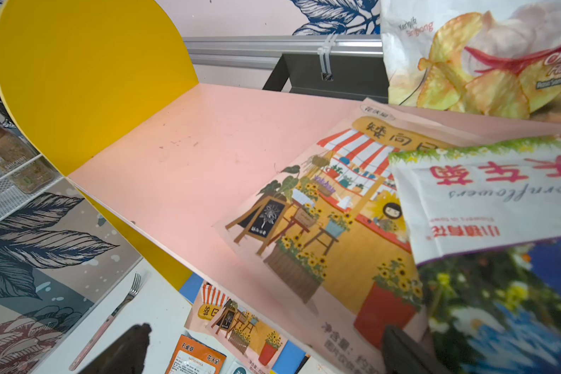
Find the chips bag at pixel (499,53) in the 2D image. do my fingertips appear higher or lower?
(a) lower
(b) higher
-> a
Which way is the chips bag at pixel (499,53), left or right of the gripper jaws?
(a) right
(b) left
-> a
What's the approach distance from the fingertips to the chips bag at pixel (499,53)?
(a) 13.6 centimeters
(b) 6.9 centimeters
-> a
